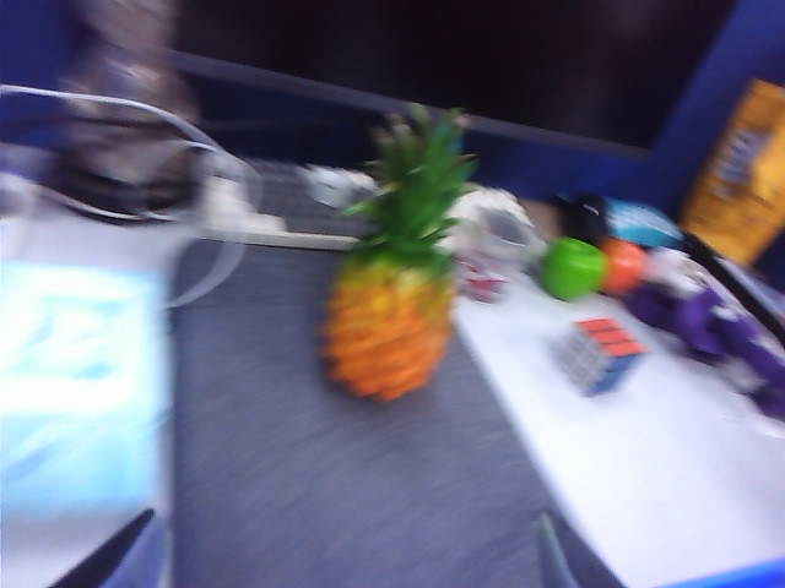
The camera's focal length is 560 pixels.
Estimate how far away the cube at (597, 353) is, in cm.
59.8
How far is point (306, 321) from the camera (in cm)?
50.8
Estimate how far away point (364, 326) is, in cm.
41.5
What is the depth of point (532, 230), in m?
0.79
